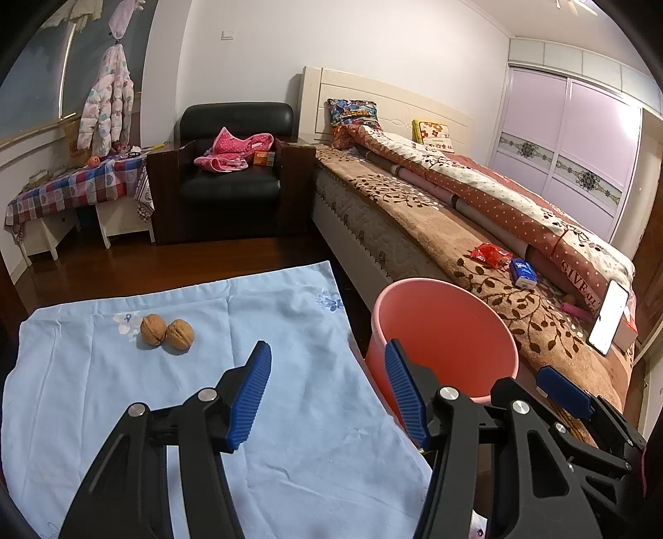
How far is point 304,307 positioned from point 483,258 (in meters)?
0.434

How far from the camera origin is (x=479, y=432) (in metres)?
0.061

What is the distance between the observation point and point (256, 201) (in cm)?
126.7

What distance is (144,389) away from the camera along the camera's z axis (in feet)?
0.684

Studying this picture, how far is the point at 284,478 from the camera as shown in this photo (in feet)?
0.572

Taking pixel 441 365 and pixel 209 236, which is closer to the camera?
pixel 441 365

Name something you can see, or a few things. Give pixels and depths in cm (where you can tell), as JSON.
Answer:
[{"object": "lit phone", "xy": [609, 317]}, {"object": "light-blue cloth", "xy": [206, 373], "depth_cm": 24.7}, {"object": "red wrapper", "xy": [489, 254], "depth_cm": 50.3}]

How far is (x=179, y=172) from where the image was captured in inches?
41.10

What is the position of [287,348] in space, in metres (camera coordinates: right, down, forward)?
(-0.050, 0.079, 0.295)

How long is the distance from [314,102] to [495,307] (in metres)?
1.788

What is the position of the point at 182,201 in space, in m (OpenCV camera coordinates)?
(-0.778, -0.421, 1.140)

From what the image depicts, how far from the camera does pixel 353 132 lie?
1.400 meters

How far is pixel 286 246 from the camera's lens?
140.2 centimetres

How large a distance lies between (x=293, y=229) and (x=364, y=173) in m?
0.572

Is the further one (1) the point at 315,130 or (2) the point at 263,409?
(1) the point at 315,130

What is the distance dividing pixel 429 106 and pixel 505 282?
2.071 metres

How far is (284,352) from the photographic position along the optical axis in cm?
28.9

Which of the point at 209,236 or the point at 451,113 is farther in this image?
the point at 451,113
